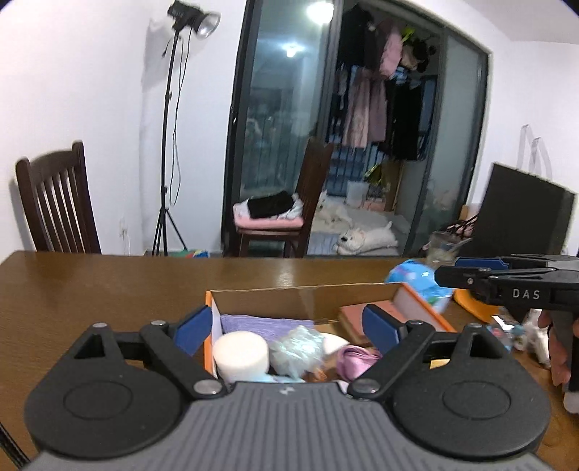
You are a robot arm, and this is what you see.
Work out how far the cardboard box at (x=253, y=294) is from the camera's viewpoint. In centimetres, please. 37.1
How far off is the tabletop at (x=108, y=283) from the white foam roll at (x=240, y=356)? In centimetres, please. 33.5
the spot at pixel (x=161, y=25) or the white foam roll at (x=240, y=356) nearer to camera white foam roll at (x=240, y=356)
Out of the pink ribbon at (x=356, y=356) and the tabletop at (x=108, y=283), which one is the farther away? tabletop
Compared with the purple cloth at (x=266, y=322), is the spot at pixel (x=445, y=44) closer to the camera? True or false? False.
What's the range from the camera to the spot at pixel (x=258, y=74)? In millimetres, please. 1578
